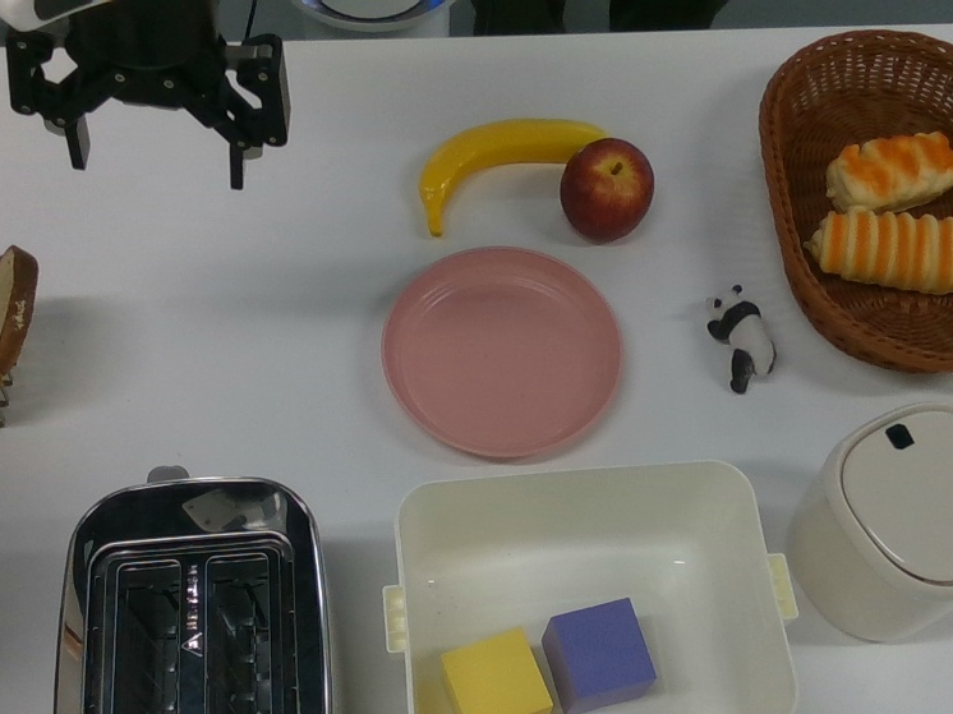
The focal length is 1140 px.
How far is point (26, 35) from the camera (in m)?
0.594
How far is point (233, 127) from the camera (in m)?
0.650
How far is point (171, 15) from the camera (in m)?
0.554
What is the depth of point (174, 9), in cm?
55.2
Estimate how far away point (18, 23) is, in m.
0.496
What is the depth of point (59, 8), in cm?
50.4
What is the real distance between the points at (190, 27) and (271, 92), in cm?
6.5
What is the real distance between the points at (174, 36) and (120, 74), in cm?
5.6
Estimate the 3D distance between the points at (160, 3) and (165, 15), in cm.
0.8
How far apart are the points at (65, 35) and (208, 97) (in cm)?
8.2
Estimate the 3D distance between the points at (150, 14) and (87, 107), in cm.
10.4
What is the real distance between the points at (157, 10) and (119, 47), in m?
0.033
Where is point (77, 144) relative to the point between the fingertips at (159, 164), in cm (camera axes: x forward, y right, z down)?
-3.1, -4.0, -0.3
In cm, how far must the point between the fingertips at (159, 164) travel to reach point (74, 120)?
5.8
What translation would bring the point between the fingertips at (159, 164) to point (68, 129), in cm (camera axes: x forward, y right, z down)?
-4.2, -4.1, -0.9
